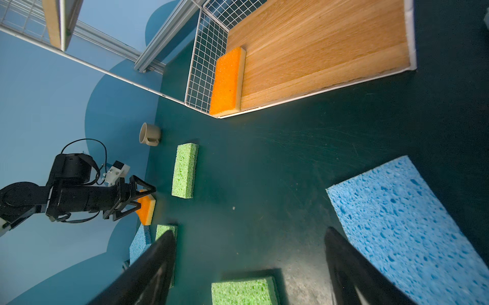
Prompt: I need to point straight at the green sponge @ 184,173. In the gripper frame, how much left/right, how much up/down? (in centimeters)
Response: left 13.8 centimeters / down 15.2 centimeters

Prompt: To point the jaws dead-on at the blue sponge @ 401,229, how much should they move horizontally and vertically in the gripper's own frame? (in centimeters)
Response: right 12.8 centimeters / down 3.6 centimeters

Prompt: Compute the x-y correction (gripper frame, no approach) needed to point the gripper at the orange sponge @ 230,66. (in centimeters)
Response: left 2.6 centimeters / up 5.9 centimeters

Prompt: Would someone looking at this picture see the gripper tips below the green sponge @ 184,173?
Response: yes

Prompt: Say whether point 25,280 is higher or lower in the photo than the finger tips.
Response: lower

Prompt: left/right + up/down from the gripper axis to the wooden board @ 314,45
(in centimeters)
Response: right 9.4 centimeters / up 9.1 centimeters

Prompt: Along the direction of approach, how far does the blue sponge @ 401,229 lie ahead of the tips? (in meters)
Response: 0.031 meters

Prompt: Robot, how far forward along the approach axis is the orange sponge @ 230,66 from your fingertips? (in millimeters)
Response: 286 millimeters

